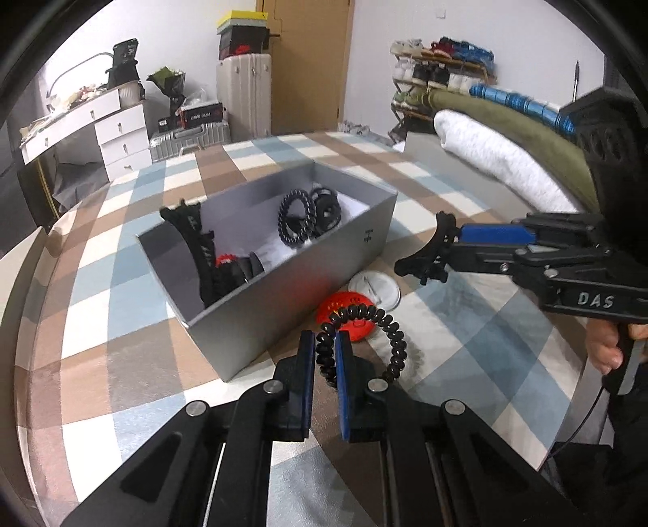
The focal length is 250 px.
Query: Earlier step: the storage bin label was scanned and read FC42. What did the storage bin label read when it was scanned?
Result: The storage bin label read FC42.
Query: What distance is the checked bedspread at pixel (122, 284) from the camera at?
Result: 18.1 cm
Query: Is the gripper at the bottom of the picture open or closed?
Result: Partly open
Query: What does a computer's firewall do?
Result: It monitors network traffic and blocks connections that its rules do not allow.
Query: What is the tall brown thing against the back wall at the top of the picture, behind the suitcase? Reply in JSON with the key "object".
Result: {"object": "door"}
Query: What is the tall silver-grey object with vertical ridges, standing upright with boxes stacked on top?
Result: A suitcase
Query: Which is more close to camera, the open grey box at pixel (284, 300) or pixel (379, 349)?
Result: the open grey box at pixel (284, 300)
